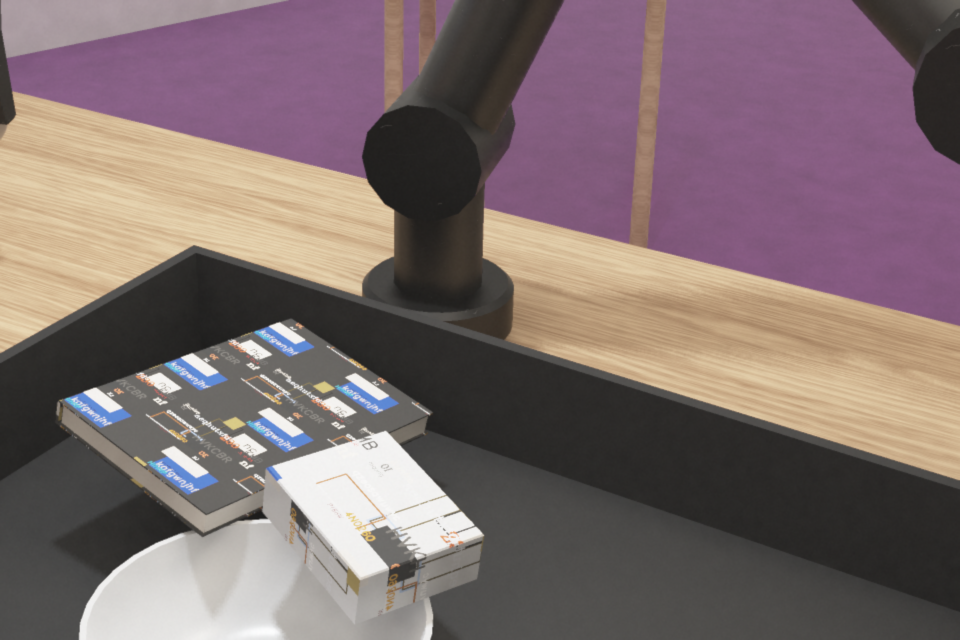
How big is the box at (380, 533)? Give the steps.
Real span ≈ 9.4 cm
Edge pixels: (315, 453), (431, 595)
Span in the image = √((431 − 315)² + (595 − 453)²) = 183 px
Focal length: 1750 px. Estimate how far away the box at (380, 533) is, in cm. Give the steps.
Depth = focal length × real span ÷ span in the image = 1750 × 9.4 ÷ 183 = 89.9 cm
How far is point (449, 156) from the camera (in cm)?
107.3
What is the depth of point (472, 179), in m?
1.08
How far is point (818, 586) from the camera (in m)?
0.93
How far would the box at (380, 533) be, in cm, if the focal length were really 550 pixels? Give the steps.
Depth = focal length × real span ÷ span in the image = 550 × 9.4 ÷ 183 = 28.3 cm
